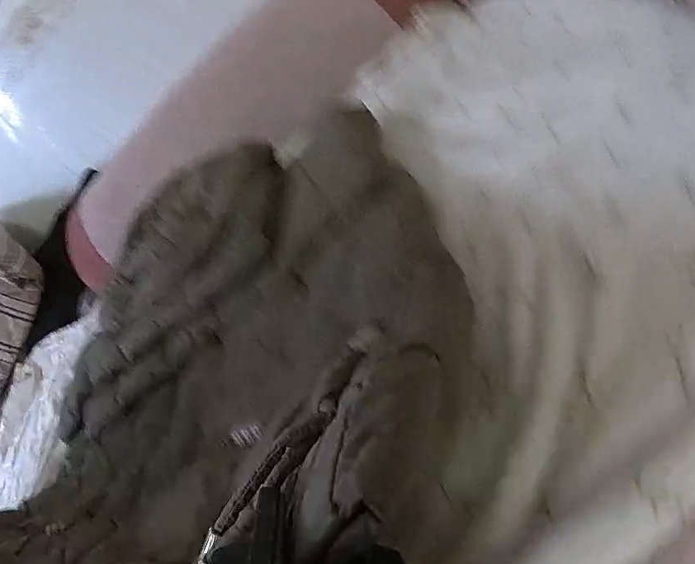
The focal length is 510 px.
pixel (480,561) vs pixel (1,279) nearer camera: pixel (480,561)
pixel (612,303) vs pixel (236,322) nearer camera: pixel (612,303)
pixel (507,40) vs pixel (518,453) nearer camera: pixel (518,453)
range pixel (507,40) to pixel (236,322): 412 millimeters
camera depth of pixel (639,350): 184 millimeters
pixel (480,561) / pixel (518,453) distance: 48 millimeters
